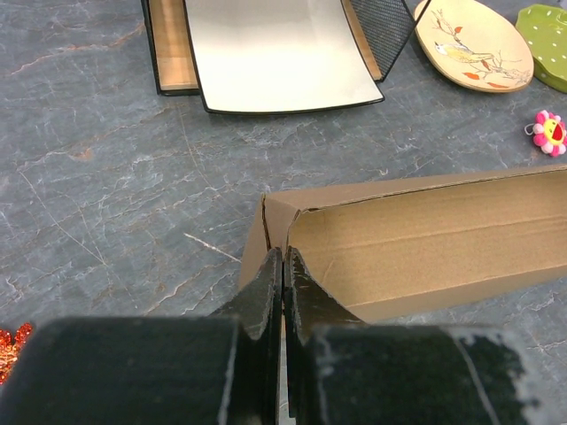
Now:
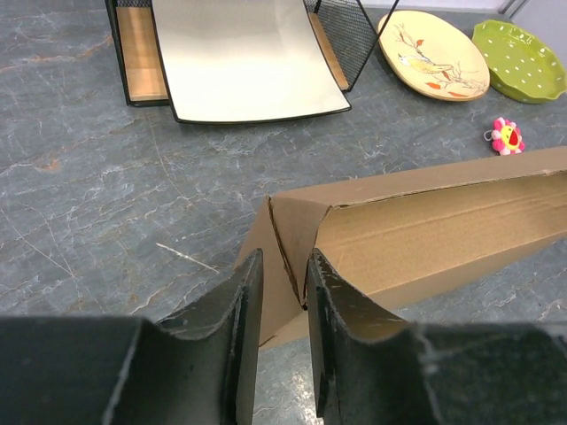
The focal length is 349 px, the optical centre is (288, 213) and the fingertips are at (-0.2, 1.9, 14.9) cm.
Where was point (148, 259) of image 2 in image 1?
[176, 249]
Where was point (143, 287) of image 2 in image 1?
[170, 277]
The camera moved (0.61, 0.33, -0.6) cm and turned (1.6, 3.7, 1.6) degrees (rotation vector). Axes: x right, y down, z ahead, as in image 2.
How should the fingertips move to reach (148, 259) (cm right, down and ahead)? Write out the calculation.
In image 1: (176, 249)
Lens distortion: small
Corrected for the turn = (176, 249) rotated by (-1.6, -3.7, -1.6) degrees = (151, 263)
Shift in y = 263 - 259 = 4 px, too small to triangulate
Depth by eye ≈ 33.2 cm
Right of the camera = (x - centre x) × depth / focal length = (148 - 288) × 33.2 / 349 = -13.3 cm
Down from the camera = (y - centre y) × depth / focal length = (259 - 213) × 33.2 / 349 = 4.4 cm
Offset = (right, down, depth) - fingertips = (-13.3, 4.4, 33.2) - (-0.2, 1.9, 14.9) = (-13.1, 2.5, 18.3) cm
Would the fingertips close on that exact spot? no
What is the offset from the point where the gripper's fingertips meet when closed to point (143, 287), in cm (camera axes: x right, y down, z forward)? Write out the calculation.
In image 1: (170, 277)
Lens distortion: small
Corrected for the turn = (170, 277) rotated by (-1.6, -3.7, -1.6) degrees = (146, 293)
Shift in y = 293 - 287 = 6 px, too small to triangulate
Depth by eye ≈ 32.0 cm
Right of the camera ≈ -13.5 cm
Down from the camera ≈ 6.8 cm
Offset = (right, down, depth) - fingertips = (-13.5, 6.8, 32.0) - (-0.2, 1.9, 14.9) = (-13.3, 4.9, 17.1) cm
Would the fingertips close on that exact spot? no
